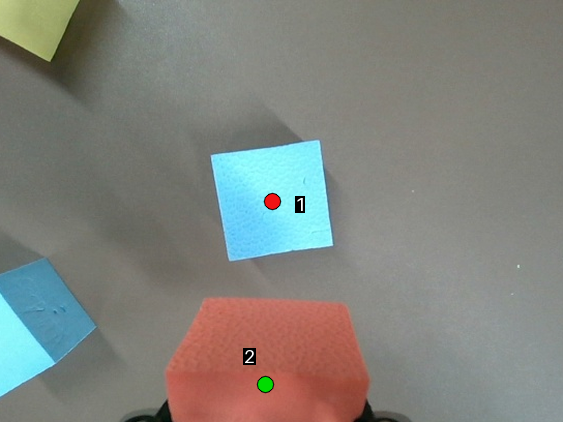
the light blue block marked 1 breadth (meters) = 0.06
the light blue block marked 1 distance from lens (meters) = 0.22
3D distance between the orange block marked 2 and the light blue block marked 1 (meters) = 0.12
